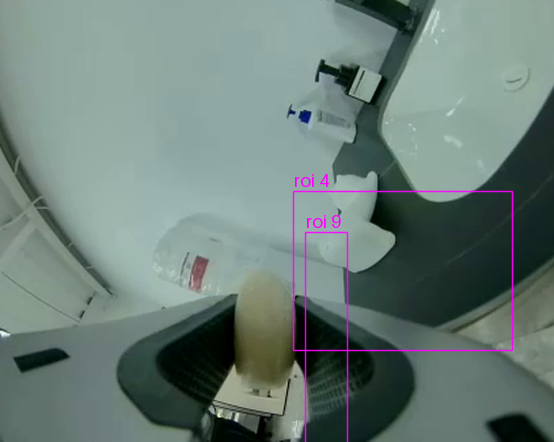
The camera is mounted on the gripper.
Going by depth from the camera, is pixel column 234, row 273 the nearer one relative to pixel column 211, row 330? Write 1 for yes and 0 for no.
0
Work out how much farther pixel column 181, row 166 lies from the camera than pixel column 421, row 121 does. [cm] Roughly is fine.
38 cm.
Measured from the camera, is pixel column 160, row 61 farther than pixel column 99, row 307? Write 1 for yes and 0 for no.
0
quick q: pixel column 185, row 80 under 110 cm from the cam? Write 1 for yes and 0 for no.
1
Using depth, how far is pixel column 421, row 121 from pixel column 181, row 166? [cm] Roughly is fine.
72 cm.
